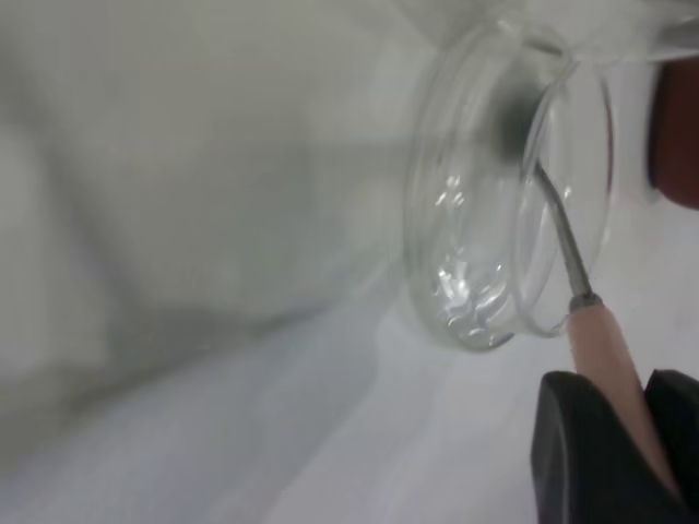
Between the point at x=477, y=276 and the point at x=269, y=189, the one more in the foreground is the point at x=269, y=189.
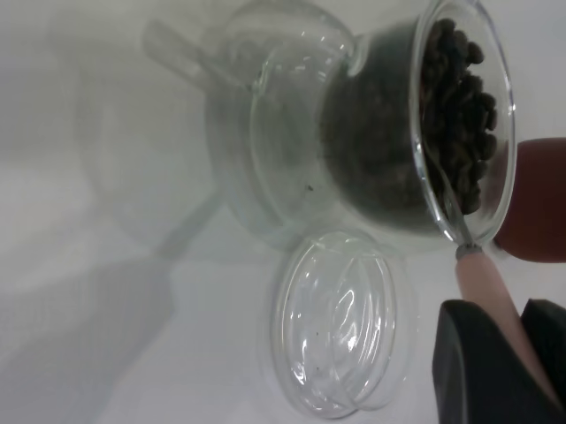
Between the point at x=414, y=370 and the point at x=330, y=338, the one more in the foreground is the point at x=330, y=338.
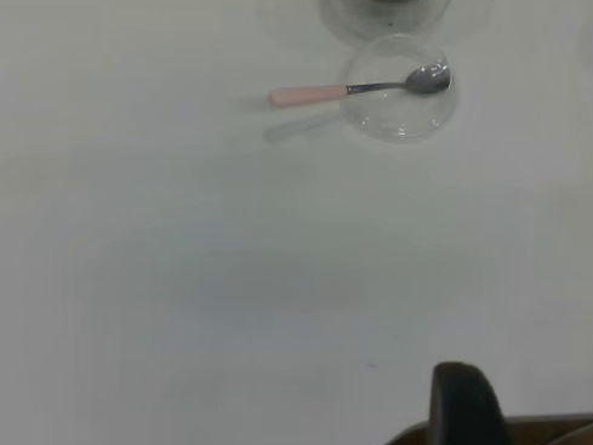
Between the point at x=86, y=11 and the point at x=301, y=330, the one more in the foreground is the point at x=301, y=330.
